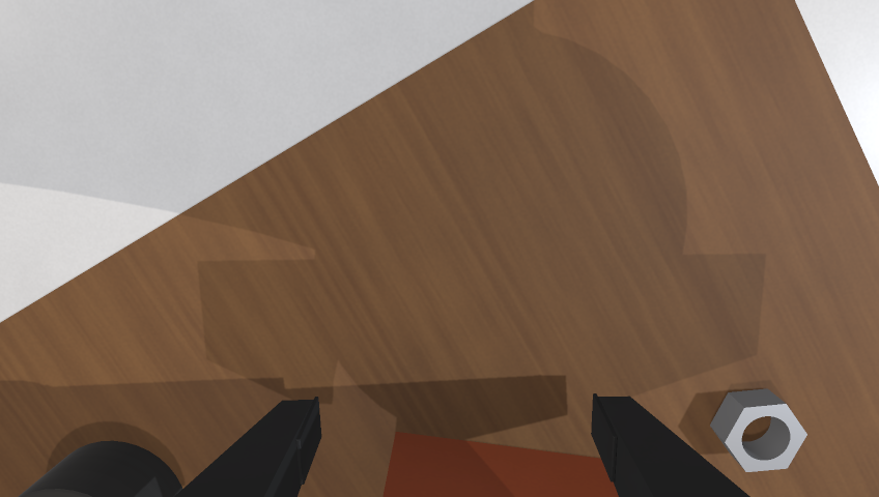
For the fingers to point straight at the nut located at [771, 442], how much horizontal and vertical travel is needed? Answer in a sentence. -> Getting the TCP in line with the nut located at [771, 442] takes 2.9 inches right and 0.4 inches down.
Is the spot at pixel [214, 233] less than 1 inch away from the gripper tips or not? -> no
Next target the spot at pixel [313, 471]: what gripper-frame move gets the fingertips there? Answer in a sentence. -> To touch the spot at pixel [313, 471], the robot must shift its gripper 1.4 inches left, 0.9 inches down and 0.4 inches forward.
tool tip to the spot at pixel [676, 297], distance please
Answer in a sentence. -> Right now, the spot at pixel [676, 297] is 2.3 inches from the gripper tips.
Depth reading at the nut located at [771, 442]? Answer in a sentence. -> In camera coordinates, the nut located at [771, 442] has a depth of 5.6 inches.
